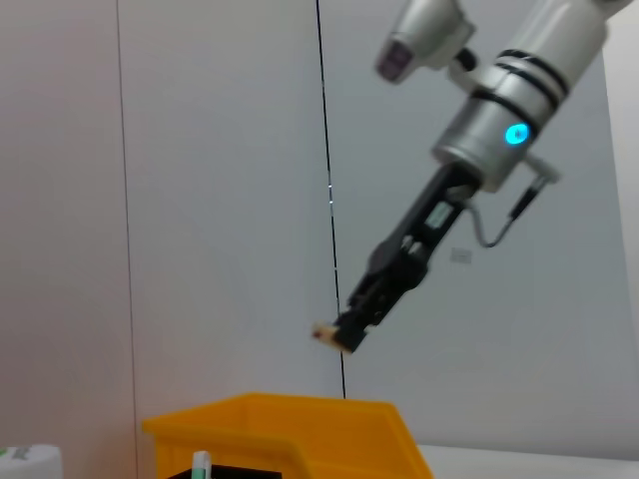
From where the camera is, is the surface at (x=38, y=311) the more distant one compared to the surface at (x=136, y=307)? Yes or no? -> No.
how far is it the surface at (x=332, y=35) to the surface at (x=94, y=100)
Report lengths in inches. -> 18.3
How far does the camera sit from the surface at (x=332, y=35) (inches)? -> 37.4
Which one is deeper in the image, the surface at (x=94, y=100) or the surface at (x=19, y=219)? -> surface at (x=94, y=100)
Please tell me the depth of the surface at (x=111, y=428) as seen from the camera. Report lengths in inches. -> 22.6
